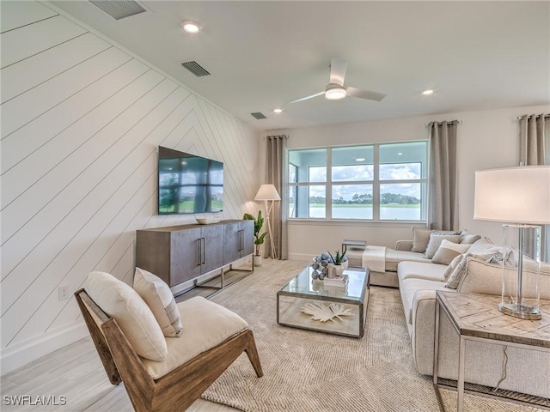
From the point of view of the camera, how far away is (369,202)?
525cm

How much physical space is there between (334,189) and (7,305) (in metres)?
4.88

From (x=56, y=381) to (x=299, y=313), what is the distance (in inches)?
78.6

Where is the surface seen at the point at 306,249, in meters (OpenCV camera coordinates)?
(0.65, 0.90, 5.55)

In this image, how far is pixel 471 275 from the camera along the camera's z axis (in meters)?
1.72

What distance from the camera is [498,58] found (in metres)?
2.84

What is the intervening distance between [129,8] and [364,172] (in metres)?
4.42

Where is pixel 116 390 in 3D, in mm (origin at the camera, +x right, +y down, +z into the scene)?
(-991, 1152, 1665)

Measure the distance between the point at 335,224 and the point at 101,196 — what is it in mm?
4080

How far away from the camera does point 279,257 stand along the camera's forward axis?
5570 mm

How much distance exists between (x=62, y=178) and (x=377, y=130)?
15.8ft

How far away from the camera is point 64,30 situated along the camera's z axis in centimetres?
218

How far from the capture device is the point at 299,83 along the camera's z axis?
3432 millimetres

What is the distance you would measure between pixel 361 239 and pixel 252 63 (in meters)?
3.70

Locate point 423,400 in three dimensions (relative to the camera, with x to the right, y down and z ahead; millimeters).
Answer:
(876, 1150, 1574)

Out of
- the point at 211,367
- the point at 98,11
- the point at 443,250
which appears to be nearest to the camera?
the point at 211,367

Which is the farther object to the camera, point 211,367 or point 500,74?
point 500,74

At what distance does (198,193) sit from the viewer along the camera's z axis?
373 centimetres

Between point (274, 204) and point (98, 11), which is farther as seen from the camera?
point (274, 204)

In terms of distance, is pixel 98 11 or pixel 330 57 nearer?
pixel 98 11

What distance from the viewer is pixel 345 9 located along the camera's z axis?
212 centimetres

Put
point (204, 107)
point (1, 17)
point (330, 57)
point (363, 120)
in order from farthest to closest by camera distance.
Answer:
point (363, 120), point (204, 107), point (330, 57), point (1, 17)

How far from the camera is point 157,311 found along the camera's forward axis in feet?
4.73
